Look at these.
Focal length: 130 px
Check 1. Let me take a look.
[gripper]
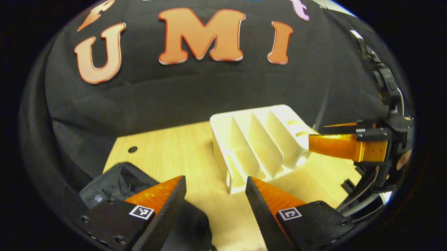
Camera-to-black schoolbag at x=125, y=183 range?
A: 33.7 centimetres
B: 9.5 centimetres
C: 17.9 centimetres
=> A: 33.7 centimetres
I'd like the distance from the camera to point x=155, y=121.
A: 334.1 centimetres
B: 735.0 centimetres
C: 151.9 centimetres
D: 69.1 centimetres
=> D: 69.1 centimetres
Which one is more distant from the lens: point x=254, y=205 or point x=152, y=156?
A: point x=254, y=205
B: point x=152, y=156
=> B: point x=152, y=156
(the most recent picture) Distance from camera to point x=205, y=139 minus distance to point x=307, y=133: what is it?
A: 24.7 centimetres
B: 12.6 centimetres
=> A: 24.7 centimetres
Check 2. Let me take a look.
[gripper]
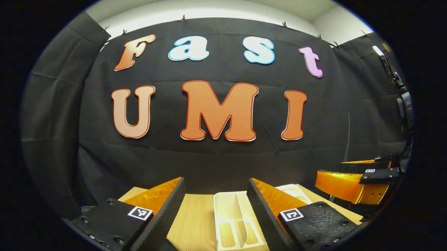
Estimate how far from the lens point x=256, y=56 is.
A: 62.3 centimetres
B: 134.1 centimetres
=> A: 62.3 centimetres
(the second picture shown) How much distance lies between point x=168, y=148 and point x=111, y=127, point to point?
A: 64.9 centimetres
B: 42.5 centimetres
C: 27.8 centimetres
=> B: 42.5 centimetres
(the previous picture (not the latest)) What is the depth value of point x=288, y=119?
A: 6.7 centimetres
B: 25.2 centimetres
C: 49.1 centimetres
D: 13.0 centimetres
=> C: 49.1 centimetres
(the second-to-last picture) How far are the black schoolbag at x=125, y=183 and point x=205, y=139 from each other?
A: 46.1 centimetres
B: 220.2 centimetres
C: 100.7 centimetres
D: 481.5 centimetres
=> A: 46.1 centimetres
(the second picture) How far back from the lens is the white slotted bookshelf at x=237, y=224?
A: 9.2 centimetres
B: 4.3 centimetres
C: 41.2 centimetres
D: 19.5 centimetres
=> C: 41.2 centimetres
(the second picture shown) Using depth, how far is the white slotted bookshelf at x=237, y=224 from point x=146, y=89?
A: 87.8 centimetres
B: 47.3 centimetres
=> A: 87.8 centimetres
